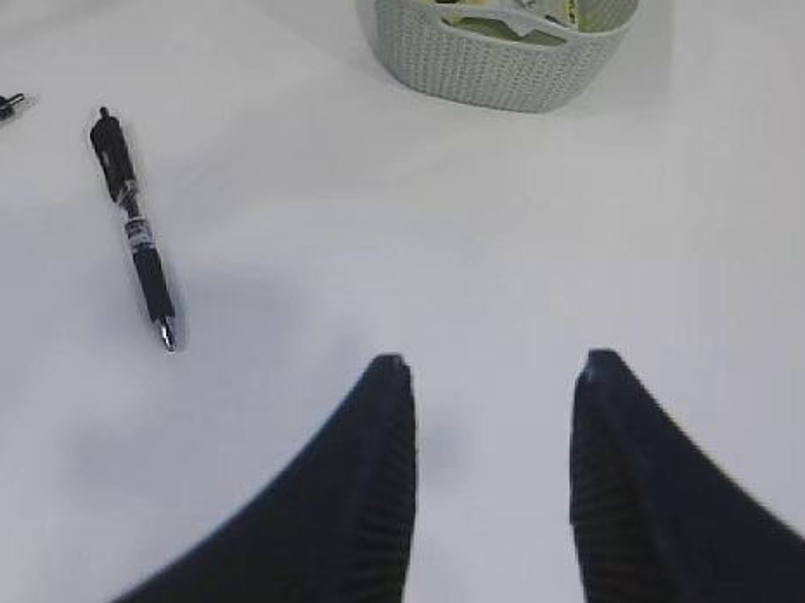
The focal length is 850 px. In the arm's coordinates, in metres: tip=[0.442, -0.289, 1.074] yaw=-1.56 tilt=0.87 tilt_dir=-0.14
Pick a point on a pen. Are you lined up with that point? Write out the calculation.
Pen: pixel (108, 141)
Where the gripper would land, going straight down: (366, 528)
Error right in the picture ≈ -0.145 m
Error up in the picture ≈ 0.194 m
Picture right, in the arm's axes = (cos(yaw), sin(yaw)) = (cos(-1.56), sin(-1.56)) = (0.011, -1.000)
Picture up, in the arm's axes = (-sin(yaw), cos(yaw)) = (1.000, 0.011)
Move = error right * picture right + error up * picture up = -0.145 * (0.011, -1.000) + 0.194 * (1.000, 0.011) = (0.192, 0.147) m
Goal = tip + move = (0.442, -0.289) + (0.192, 0.147) = (0.634, -0.142) m
Length of the move = sqrt(0.192^2 + 0.147^2) = 0.242 m
Lined up (within 0.02 m)? 0.242 >= 0.02, so no
